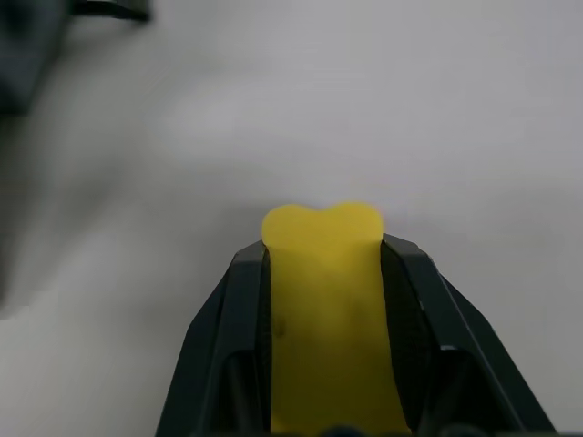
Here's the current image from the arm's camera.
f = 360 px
In terms of distance to the camera, which is greater: the spot at (192, 340) or the eraser @ (322, 299)? Format: JSON
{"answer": "eraser @ (322, 299)"}

Work out whether the spot at (399, 253) or the spot at (483, 376) is the more distant one. Format: JSON
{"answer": "spot at (399, 253)"}

How far back from the lens is the spot at (342, 251) (m)? Format: JSON
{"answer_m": 0.092}

